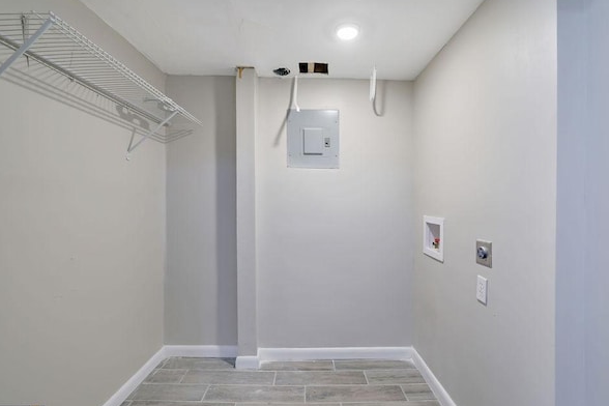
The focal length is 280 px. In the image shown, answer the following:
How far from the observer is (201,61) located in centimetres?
206

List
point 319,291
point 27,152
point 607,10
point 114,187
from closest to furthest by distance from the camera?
point 607,10 < point 27,152 < point 114,187 < point 319,291

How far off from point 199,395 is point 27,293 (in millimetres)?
1190

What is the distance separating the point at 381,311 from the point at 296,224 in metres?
0.99

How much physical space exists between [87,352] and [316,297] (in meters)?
1.46

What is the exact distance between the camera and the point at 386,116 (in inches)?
90.1

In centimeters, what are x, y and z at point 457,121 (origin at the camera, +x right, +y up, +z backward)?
(87, 46, -160)

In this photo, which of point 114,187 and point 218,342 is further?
point 218,342

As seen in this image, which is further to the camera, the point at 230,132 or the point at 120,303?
the point at 230,132

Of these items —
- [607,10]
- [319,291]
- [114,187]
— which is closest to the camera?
[607,10]

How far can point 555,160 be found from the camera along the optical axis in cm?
95

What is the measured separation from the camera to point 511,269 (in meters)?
1.16

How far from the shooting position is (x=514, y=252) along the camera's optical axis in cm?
114

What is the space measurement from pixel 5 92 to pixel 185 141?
3.89 feet

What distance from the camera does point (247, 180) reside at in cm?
215

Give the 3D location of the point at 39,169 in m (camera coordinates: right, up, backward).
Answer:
(-1.14, 0.14, -1.26)

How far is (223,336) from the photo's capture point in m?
2.29

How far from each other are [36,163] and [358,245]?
6.44ft

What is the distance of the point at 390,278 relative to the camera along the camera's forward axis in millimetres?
2279

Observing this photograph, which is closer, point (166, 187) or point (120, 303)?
point (120, 303)

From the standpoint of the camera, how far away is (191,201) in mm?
2286

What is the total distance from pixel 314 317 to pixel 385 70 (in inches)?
78.4

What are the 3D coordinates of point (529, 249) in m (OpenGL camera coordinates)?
(0.86, -0.18, -1.06)
